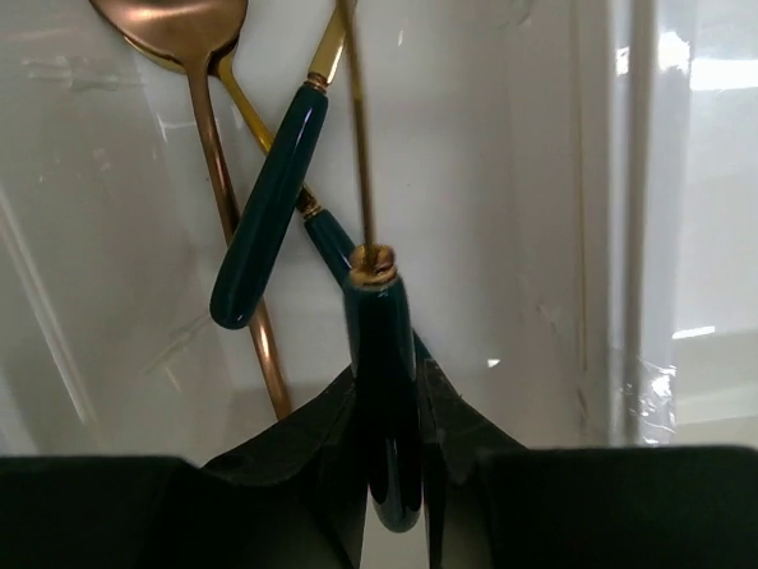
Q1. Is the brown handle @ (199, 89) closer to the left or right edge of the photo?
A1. left

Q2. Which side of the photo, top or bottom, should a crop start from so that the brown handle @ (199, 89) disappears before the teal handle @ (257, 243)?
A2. top

